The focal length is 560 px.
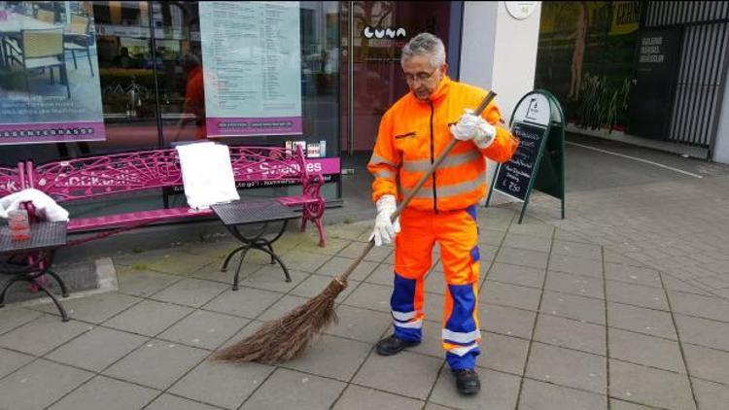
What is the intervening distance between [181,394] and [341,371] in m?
0.81

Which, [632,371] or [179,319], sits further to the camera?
[179,319]

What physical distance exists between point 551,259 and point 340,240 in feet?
6.02

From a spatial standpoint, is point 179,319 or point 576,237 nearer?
point 179,319

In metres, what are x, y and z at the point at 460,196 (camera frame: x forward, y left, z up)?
(2.76, -0.47, 0.04)

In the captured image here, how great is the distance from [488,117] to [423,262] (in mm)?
822

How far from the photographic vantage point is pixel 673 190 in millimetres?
7105

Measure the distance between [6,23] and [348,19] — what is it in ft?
15.5

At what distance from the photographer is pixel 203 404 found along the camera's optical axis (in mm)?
2691

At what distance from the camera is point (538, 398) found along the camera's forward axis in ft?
9.05

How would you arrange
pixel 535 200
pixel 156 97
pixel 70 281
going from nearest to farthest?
1. pixel 70 281
2. pixel 156 97
3. pixel 535 200

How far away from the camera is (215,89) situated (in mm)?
5246

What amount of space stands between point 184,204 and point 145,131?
747 mm

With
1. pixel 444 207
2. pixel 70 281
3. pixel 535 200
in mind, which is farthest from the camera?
pixel 535 200

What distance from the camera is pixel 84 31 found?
4695mm

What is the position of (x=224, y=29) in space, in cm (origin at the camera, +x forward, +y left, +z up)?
(516, 129, 161)

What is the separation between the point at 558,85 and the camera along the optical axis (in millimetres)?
13383

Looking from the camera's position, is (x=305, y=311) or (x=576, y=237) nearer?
(x=305, y=311)

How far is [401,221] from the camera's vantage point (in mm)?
2988

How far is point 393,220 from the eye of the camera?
2.88m

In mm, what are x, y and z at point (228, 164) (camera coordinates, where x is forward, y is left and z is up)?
(4836, 1169, 348)

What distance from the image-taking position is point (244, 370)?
9.77 ft

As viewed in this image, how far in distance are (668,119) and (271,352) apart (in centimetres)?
962
